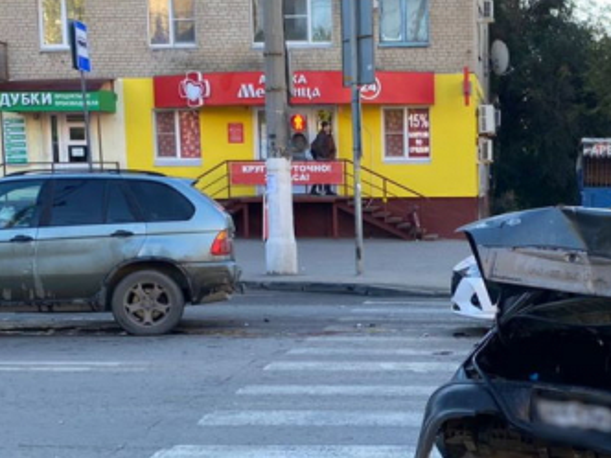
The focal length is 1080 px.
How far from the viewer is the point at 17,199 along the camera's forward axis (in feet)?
40.3

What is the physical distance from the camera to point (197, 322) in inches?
518

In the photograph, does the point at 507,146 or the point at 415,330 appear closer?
the point at 415,330

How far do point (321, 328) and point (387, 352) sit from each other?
6.45 feet

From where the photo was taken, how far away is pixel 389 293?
1653cm

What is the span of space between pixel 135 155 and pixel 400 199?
725cm

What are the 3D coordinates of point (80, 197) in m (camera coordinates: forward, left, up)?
(12.36, 2.46, 0.34)

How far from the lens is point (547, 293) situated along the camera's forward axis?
4.79 metres

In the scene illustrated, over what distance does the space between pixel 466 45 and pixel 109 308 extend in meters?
17.7

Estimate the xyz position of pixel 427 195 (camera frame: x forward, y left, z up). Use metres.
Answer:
(28.34, -3.25, 0.87)

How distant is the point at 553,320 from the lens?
4801 millimetres

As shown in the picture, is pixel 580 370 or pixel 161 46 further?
pixel 161 46

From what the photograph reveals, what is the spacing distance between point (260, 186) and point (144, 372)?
18.5m

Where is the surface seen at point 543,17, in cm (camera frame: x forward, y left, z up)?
(3864, -866, 770)

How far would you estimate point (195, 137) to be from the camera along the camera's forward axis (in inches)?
1162

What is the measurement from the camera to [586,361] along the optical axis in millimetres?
4965

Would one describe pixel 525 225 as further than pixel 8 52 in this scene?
No

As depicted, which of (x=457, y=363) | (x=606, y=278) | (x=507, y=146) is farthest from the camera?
(x=507, y=146)

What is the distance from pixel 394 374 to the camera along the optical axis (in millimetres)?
9513

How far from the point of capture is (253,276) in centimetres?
1821

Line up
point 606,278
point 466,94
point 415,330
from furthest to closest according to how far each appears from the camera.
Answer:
point 466,94, point 415,330, point 606,278

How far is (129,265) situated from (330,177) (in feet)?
50.7

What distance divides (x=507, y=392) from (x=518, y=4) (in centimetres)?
3474
